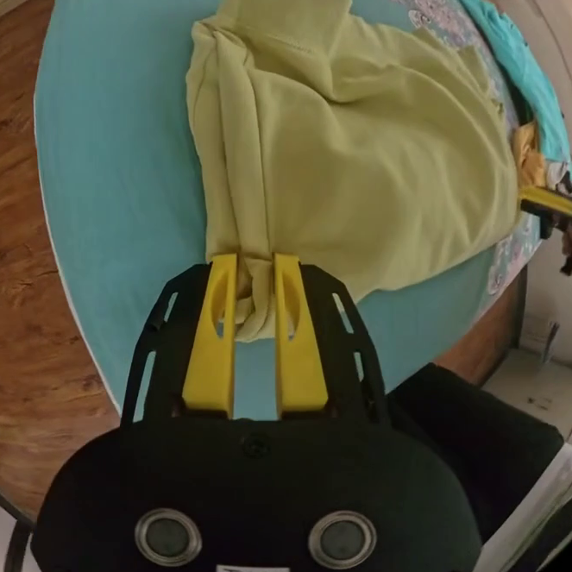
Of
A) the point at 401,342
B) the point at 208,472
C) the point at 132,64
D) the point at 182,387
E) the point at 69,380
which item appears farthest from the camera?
the point at 69,380

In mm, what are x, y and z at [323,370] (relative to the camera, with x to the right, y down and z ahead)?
(12, 27, 75)

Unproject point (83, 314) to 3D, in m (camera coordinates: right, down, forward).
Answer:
(-0.144, 0.025, 0.136)

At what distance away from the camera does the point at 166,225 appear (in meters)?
0.142

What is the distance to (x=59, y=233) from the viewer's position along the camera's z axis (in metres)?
0.118

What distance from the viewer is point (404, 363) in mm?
248

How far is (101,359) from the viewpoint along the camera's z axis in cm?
14.7

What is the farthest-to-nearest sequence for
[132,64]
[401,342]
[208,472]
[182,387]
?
1. [401,342]
2. [132,64]
3. [182,387]
4. [208,472]

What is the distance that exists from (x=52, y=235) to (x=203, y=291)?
0.441 feet

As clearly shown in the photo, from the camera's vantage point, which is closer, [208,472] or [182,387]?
[208,472]

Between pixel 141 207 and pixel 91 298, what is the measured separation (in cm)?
7.4

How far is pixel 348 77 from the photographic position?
0.479 ft

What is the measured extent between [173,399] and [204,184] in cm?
12.9

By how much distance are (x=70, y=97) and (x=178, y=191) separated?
4.73 inches

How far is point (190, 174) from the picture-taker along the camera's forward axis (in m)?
0.140

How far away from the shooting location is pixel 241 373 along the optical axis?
0.603 ft

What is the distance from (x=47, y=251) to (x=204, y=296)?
697mm

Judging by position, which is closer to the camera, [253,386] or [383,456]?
[383,456]

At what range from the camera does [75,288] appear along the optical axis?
130 millimetres

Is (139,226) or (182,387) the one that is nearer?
(182,387)

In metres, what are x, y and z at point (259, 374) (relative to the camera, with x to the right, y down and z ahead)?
(-0.021, 0.071, 0.190)

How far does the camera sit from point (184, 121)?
13.0cm

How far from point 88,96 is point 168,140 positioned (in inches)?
3.06
